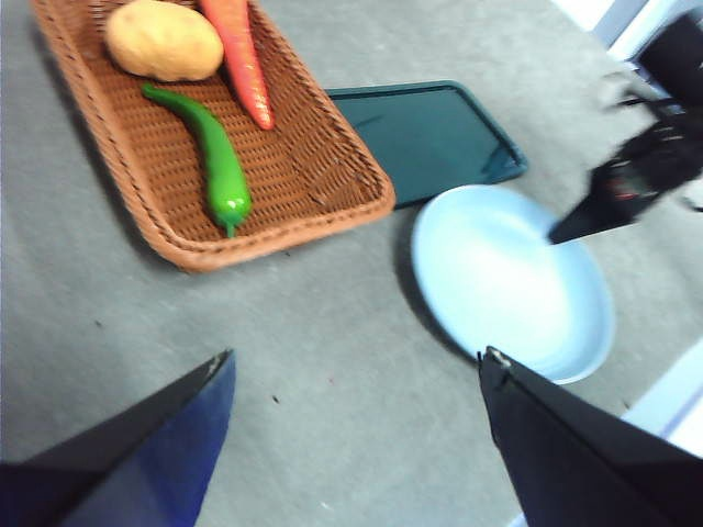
> How far would I have to move to get from the spot at pixel <7, 316> to the pepper at <213, 160> in a straight line? Round it.
7 in.
> distance camera the spot at pixel <502, 200>
Round it.
21 in.
> What depth would a depth sensor at the camera report for the pepper at <213, 160>? Round it.
15 in.
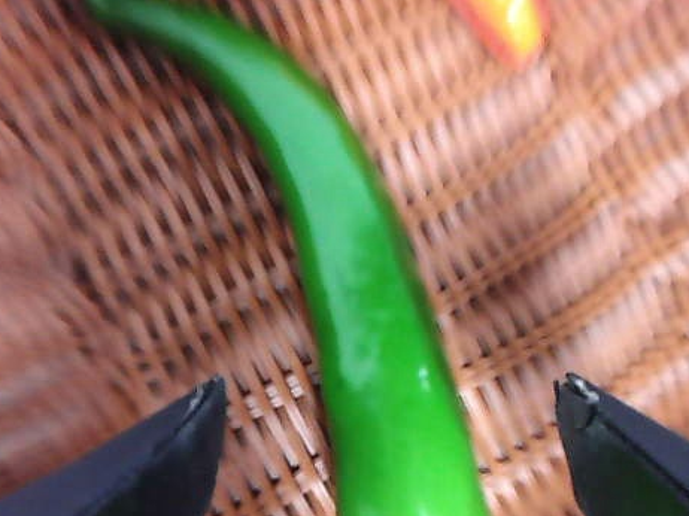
> How far would I have to move to get from the pepper at <355, 307> to the spot at pixel <158, 300> in a straight line? Round it.
2 in.
> distance camera the spot at pixel <148, 158>
Round it.
7 in.
> What depth would a depth sensor at the camera report for the pepper at <355, 307>? Round it.
5 in.
